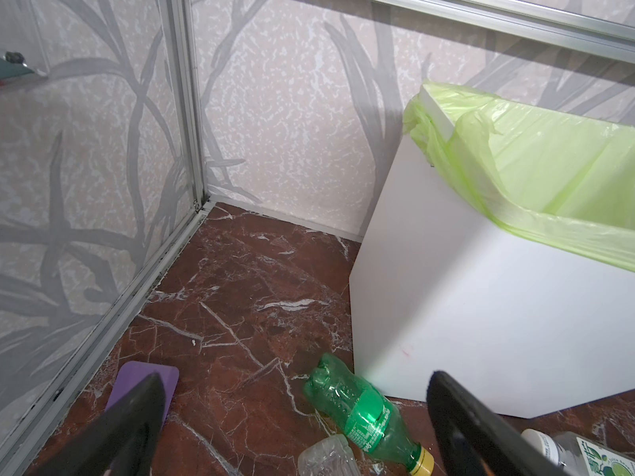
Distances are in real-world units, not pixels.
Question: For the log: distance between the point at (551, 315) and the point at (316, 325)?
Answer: Somewhere around 29.2 cm.

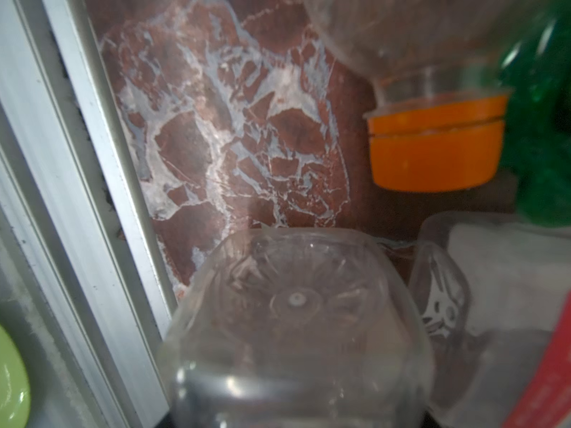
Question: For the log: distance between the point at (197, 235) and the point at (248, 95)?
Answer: Somewhere around 6.0 cm.

